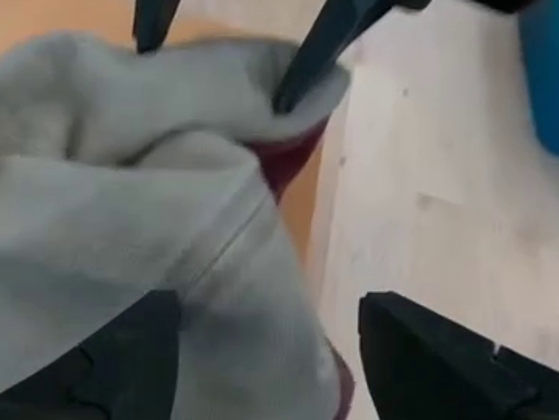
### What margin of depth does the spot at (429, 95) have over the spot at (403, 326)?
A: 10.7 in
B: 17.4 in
A

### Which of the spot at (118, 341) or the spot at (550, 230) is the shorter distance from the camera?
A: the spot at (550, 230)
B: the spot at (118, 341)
B

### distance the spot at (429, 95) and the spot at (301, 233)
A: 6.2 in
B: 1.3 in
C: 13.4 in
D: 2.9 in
A

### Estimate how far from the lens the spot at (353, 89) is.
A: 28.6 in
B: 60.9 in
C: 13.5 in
C

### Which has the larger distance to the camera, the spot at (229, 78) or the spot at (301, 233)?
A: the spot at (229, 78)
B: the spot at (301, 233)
B

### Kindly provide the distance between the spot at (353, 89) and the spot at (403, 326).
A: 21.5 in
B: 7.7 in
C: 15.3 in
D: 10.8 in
D

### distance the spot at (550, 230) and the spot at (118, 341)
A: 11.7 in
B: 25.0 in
A

